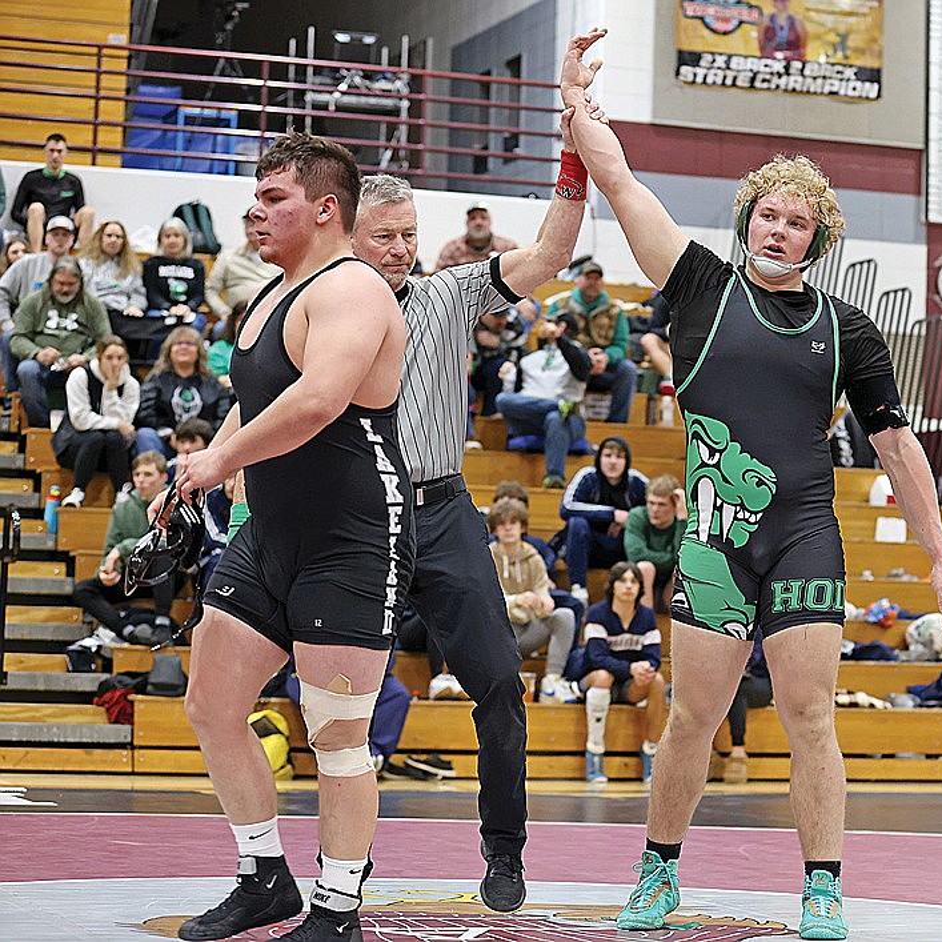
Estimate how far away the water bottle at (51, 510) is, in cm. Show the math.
Edges: (55, 484), (48, 534)
True span: about 29.5 cm
Span in pixels = sqrt((55 - 48)^2 + (534 - 484)^2) = 50 px
Focal length: about 1730 px
Depth = focal length * true span / span in pixels = 1730 * 29.5 / 50 = 1020.7 cm
